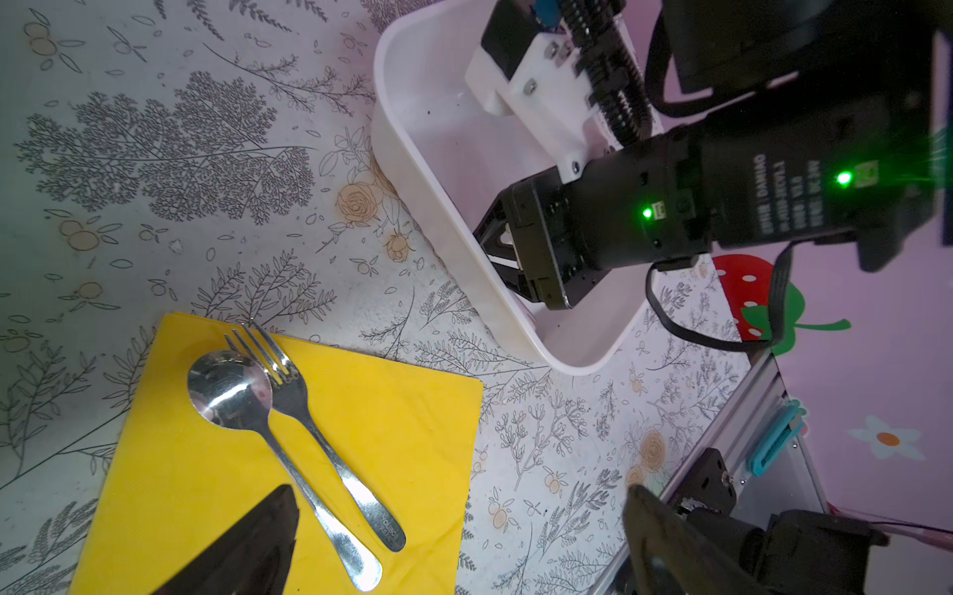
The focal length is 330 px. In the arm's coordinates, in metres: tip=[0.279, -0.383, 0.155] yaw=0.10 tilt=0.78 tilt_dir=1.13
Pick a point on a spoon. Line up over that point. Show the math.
Spoon: pixel (230, 389)
Where the gripper would land: (361, 434)
Offset right in the image ~ -0.072 m
Offset up in the image ~ 0.029 m
Image right, in the arm's axes = (cos(yaw), sin(yaw)) = (cos(0.10), sin(0.10)) = (0.995, 0.100)
Image up, in the arm's axes = (-sin(yaw), cos(yaw)) = (-0.100, 0.995)
Move = offset right * image right + offset up * image up = -0.072 * (0.995, 0.100) + 0.029 * (-0.100, 0.995) = (-0.075, 0.022) m
Goal = tip + move = (0.279, -0.383) + (-0.075, 0.022) = (0.204, -0.361) m
Distance to move = sqrt((-0.075)**2 + 0.022**2) = 0.078 m
Already lined up (within 0.02 m)? 0.078 >= 0.02, so no
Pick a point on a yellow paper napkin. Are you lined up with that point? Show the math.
Yellow paper napkin: pixel (395, 414)
Where the gripper would land: (361, 434)
Offset right in the image ~ 0.022 m
Offset up in the image ~ 0.011 m
Image right, in the arm's axes = (cos(yaw), sin(yaw)) = (cos(0.10), sin(0.10)) = (0.995, 0.100)
Image up, in the arm's axes = (-sin(yaw), cos(yaw)) = (-0.100, 0.995)
Move = offset right * image right + offset up * image up = 0.022 * (0.995, 0.100) + 0.011 * (-0.100, 0.995) = (0.021, 0.013) m
Goal = tip + move = (0.279, -0.383) + (0.021, 0.013) = (0.300, -0.370) m
Distance to move = sqrt(0.021**2 + 0.013**2) = 0.025 m
Lined up (within 0.02 m)? 0.025 >= 0.02, so no
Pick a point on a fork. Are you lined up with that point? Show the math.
Fork: pixel (289, 387)
Where the gripper would land: (361, 434)
Offset right in the image ~ -0.044 m
Offset up in the image ~ 0.030 m
Image right, in the arm's axes = (cos(yaw), sin(yaw)) = (cos(0.10), sin(0.10)) = (0.995, 0.100)
Image up, in the arm's axes = (-sin(yaw), cos(yaw)) = (-0.100, 0.995)
Move = offset right * image right + offset up * image up = -0.044 * (0.995, 0.100) + 0.030 * (-0.100, 0.995) = (-0.047, 0.025) m
Goal = tip + move = (0.279, -0.383) + (-0.047, 0.025) = (0.232, -0.358) m
Distance to move = sqrt((-0.047)**2 + 0.025**2) = 0.053 m
Lined up (within 0.02 m)? 0.053 >= 0.02, so no
